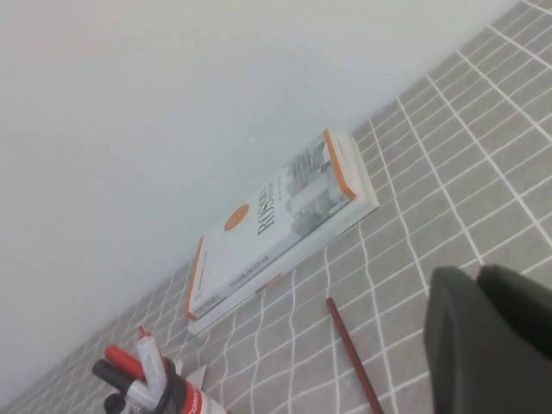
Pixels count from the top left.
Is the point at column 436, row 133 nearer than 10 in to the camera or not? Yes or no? no
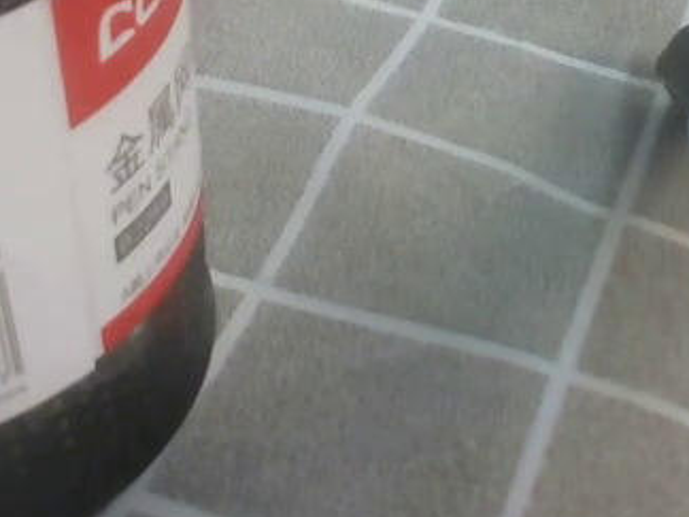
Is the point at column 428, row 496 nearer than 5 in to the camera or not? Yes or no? no
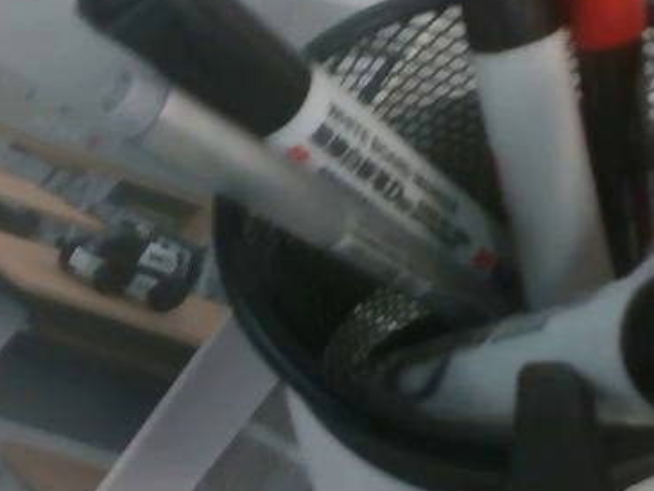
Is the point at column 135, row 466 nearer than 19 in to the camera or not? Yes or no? yes
